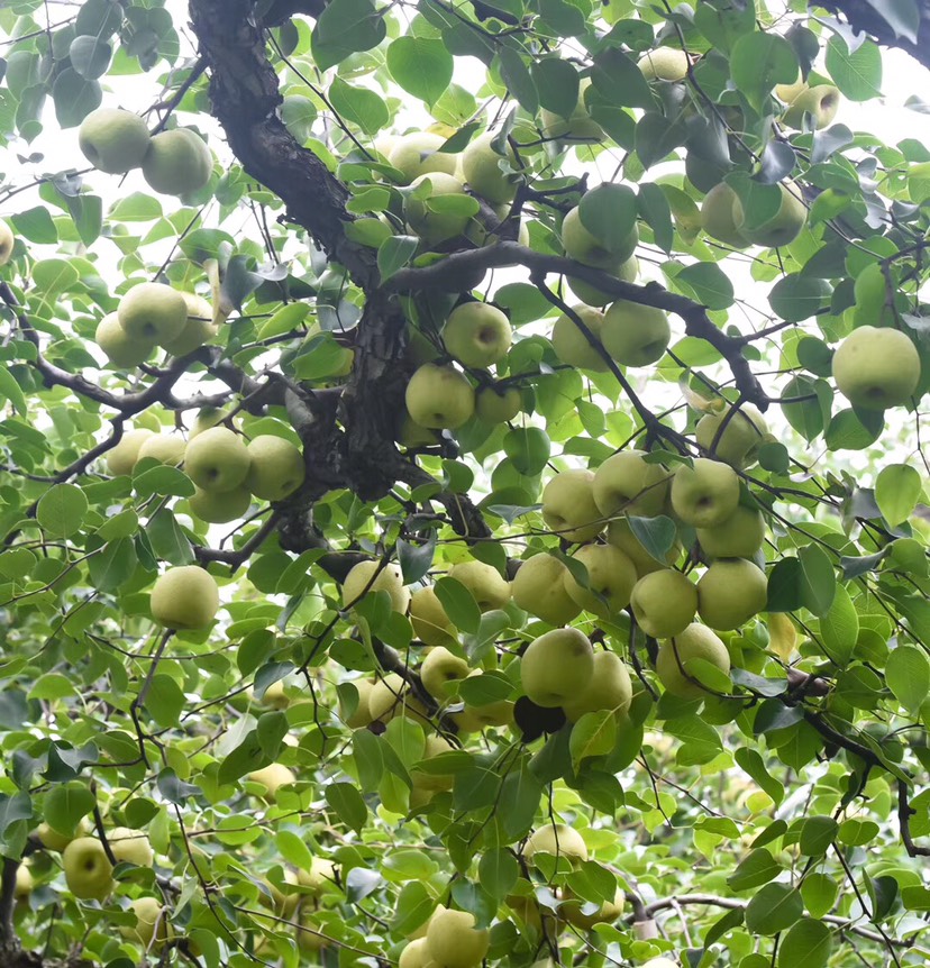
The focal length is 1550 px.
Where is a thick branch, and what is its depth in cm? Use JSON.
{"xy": [595, 279], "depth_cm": 154.6}
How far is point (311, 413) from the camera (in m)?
1.73
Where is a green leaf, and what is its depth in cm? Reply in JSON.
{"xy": [840, 628], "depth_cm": 156.0}
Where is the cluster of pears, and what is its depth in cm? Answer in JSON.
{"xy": [219, 466], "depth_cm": 165.5}
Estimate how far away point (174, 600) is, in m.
1.75
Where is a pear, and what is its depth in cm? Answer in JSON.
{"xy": [556, 667], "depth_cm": 156.5}
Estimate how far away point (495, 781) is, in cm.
163.2
